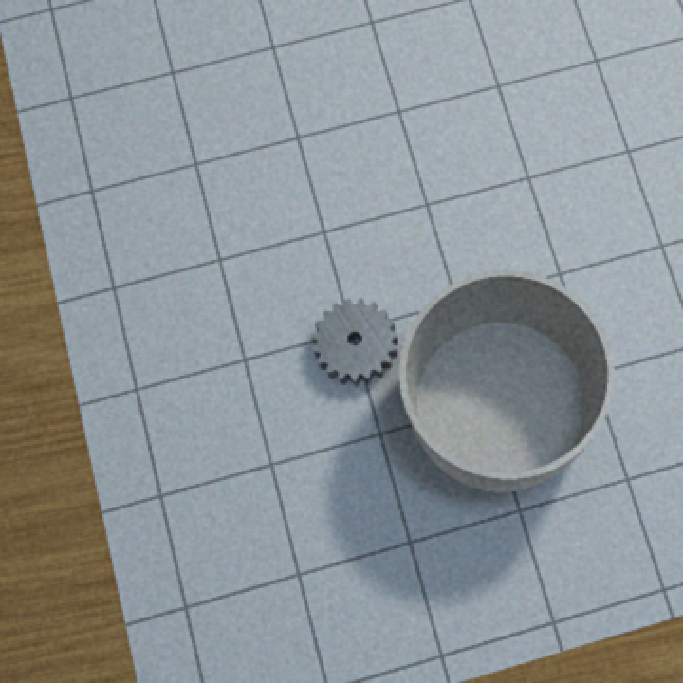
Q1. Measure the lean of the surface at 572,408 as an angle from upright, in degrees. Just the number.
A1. 90

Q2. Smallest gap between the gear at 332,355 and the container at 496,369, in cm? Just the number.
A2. 1

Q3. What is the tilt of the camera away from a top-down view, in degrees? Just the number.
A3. 16

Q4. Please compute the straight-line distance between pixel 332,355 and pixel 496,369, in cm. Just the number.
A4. 7

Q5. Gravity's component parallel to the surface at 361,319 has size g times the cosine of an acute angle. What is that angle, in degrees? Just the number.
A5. 90

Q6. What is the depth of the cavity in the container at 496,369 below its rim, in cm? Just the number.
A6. 5

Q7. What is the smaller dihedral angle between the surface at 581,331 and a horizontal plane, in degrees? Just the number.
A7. 87

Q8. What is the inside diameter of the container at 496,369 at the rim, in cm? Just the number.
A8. 7

